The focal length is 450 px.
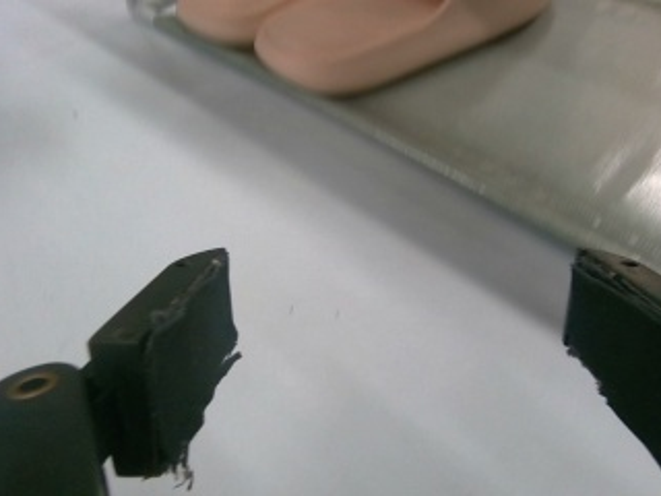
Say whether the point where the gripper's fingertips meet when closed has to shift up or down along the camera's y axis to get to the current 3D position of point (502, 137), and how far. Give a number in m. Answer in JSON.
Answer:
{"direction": "up", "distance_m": 0.072}

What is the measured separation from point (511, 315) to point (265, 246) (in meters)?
0.121

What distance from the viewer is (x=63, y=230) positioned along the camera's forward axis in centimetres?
24.7

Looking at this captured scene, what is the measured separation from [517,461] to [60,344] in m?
0.198

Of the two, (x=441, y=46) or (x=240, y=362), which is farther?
(x=441, y=46)

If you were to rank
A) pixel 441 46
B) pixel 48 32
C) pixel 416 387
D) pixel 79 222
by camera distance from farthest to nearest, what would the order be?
pixel 48 32 → pixel 441 46 → pixel 79 222 → pixel 416 387

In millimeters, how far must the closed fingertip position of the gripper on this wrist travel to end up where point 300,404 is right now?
92

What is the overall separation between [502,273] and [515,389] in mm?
54

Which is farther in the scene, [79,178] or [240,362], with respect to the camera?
[79,178]

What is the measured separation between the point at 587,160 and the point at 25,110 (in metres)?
0.353

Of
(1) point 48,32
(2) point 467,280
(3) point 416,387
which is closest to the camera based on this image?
(3) point 416,387

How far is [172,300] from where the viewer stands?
77 millimetres

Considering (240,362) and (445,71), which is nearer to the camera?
(240,362)

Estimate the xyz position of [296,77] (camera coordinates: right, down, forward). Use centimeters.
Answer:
(-2.0, -10.3, 27.4)

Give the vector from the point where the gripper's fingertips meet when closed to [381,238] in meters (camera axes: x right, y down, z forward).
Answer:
(0.009, -0.013, 0.111)

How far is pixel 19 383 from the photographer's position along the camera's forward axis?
0.066 m

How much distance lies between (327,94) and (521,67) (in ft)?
0.431

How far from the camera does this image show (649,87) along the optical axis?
0.870 feet

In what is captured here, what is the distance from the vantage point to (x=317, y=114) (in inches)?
11.07

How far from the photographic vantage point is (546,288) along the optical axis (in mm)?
197

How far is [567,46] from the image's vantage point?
29.7cm

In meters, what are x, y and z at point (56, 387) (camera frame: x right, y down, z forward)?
(-0.038, 0.020, 0.065)

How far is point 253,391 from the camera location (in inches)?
7.30

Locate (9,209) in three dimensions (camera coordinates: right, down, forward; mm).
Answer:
(-178, -21, 259)

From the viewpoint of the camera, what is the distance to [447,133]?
0.841 feet

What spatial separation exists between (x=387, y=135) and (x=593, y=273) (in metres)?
0.189

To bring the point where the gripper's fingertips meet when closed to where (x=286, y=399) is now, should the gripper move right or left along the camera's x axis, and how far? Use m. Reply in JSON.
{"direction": "left", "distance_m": 0.034}
